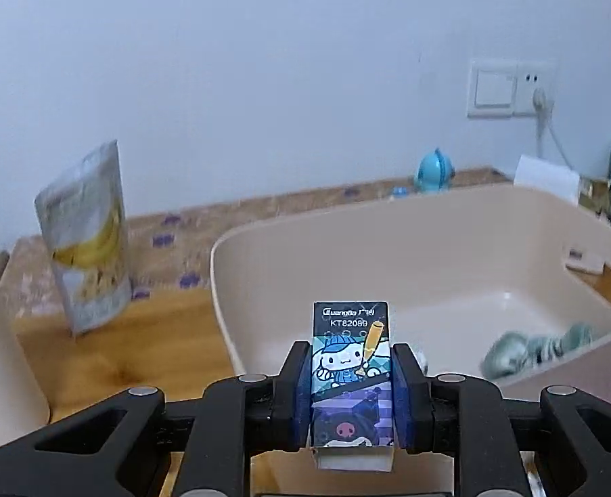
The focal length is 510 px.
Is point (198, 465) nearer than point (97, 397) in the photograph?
Yes

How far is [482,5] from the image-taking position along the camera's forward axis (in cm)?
65.5

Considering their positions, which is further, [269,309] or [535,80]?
[535,80]

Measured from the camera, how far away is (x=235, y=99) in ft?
2.089

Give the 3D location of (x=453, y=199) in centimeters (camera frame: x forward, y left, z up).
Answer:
(41.8, -12.6, 4.2)

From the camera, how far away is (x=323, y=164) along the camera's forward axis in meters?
0.714

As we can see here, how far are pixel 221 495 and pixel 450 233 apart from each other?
15.58 inches

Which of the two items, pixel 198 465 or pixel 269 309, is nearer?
pixel 198 465

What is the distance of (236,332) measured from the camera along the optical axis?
1.252 ft

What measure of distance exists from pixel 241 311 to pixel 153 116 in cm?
34.7

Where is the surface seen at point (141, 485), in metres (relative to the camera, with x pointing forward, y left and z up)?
(0.078, 0.029, -0.042)

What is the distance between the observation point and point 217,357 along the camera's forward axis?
0.426m

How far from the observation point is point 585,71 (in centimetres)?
75.8

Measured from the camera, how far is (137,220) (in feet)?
2.181

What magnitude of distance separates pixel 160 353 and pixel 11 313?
0.661 ft

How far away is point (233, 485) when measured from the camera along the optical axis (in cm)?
6.7

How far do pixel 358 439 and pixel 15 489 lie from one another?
82 mm
